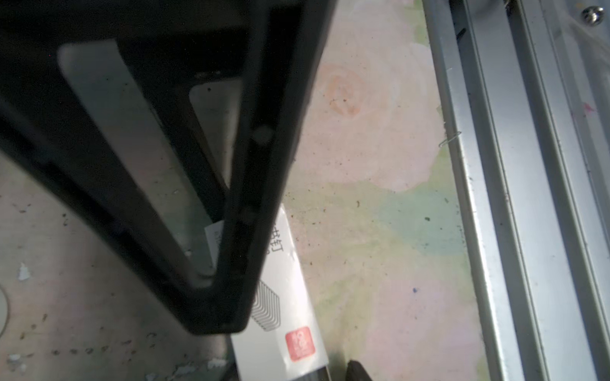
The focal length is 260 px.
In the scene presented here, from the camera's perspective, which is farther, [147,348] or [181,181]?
[181,181]

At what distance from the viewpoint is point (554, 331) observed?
106 millimetres

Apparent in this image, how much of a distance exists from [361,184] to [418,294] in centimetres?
5.0

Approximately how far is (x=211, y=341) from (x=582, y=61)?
0.217 m

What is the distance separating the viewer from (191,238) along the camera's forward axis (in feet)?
0.342

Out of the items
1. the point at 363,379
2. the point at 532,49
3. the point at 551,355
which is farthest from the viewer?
the point at 532,49

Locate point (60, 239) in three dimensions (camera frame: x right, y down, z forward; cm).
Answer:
(-10.1, 1.9, 10.1)

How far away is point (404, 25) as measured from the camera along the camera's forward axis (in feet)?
0.484

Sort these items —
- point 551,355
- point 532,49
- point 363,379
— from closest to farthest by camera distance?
1. point 363,379
2. point 551,355
3. point 532,49

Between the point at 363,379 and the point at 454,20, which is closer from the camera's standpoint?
the point at 363,379

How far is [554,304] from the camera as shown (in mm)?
110

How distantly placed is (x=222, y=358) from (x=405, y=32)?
168 mm

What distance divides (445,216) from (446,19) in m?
0.100

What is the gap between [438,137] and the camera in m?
0.130

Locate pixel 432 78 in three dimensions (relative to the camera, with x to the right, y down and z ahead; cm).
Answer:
(6.3, -5.1, 13.9)

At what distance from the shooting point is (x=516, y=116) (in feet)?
0.445

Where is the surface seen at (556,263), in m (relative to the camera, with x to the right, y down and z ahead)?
(0.110, 0.030, 0.115)

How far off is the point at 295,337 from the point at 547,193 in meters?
0.130

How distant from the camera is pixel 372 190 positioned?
0.118 m

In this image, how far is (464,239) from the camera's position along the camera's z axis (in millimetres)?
115

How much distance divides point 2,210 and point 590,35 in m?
0.288

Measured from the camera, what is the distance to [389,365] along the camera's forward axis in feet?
0.316

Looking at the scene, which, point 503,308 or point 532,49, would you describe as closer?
point 503,308
